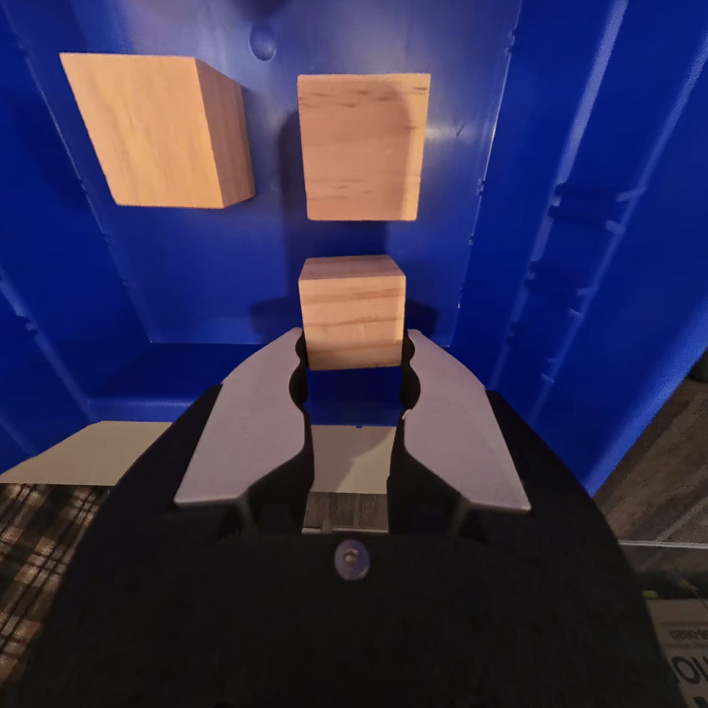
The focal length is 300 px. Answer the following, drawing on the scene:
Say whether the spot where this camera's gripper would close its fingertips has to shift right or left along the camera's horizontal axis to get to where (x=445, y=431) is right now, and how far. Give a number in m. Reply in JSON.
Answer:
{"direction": "right", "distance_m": 0.024}

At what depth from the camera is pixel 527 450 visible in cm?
7.3

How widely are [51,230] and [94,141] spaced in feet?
0.183

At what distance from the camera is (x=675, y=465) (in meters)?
1.340

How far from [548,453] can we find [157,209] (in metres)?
0.182

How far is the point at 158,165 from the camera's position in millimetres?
98

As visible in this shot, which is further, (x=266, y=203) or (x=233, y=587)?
(x=266, y=203)

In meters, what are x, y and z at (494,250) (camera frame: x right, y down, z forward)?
(0.060, -0.044, 0.127)

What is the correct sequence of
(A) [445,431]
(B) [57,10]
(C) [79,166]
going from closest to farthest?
(A) [445,431] → (B) [57,10] → (C) [79,166]

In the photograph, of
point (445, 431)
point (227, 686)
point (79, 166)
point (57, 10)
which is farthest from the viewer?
point (79, 166)

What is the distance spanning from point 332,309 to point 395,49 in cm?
9.8

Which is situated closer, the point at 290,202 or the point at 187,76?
the point at 187,76

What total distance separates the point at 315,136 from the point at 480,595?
0.120 m

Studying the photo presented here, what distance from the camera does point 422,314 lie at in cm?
16.7

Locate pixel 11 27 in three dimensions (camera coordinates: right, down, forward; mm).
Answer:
(-124, -119, 108)

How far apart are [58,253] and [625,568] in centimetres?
20.8

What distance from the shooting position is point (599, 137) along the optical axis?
76 millimetres

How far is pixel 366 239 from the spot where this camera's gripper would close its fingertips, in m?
0.048

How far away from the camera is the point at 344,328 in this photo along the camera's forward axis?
11.6 centimetres

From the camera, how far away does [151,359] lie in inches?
6.70

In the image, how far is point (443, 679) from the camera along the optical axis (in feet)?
0.124

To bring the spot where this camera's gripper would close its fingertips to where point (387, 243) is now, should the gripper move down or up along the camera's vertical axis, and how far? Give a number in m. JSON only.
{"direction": "up", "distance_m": 0.046}

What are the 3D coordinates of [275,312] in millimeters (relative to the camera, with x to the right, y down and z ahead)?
(-45, -24, 169)

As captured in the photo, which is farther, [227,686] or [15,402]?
[15,402]

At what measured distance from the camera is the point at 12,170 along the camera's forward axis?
0.365ft

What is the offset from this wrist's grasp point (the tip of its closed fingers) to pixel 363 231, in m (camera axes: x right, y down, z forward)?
(0.004, -0.050, 0.001)

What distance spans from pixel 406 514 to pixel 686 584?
2.868 meters
